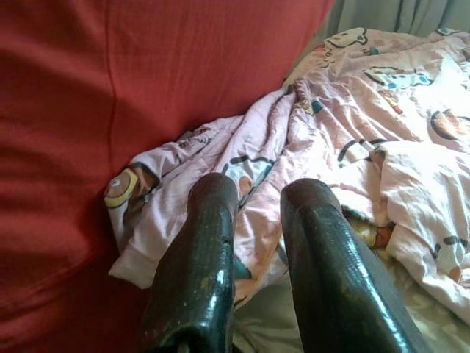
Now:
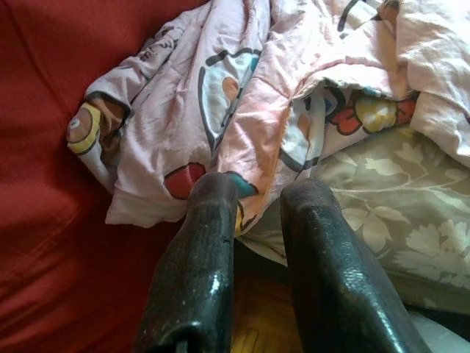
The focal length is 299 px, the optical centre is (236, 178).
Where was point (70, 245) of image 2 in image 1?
[66, 288]
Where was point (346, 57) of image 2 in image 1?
[341, 183]
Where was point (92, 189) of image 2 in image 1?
[105, 240]
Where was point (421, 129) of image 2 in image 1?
[394, 253]
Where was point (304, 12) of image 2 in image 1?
[313, 141]
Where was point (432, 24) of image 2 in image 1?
[407, 175]
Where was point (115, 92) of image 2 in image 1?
[153, 166]
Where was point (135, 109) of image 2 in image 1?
[164, 183]
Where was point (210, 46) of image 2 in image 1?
[236, 149]
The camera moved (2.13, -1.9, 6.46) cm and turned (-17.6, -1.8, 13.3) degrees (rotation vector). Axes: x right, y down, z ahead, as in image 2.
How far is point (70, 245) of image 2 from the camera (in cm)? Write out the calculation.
In image 1: (66, 288)
Lens distortion: small
Corrected for the turn = (66, 288) rotated by (17.6, 1.8, -13.3) degrees = (107, 223)
Parallax in x = 107 − 70 = 37 px
Pixels from centre = 107 − 236 = -129 px
Depth = (focal length × move right − pixels from centre × move ahead) ÷ parallax = (299 × 2.13 − (-129) × 6.46) ÷ 37 = (636.87 − (-833.34)) ÷ 37 = 1470.21 ÷ 37 = 39.7 cm
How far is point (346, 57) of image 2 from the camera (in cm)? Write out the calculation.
In image 1: (341, 183)
Lens distortion: small
Corrected for the turn = (341, 183) rotated by (17.6, 1.8, -13.3) degrees = (345, 61)
Parallax in y = 61 − 57 = 4 px, too small to triangulate
Estimated depth ≈ 36.6 cm
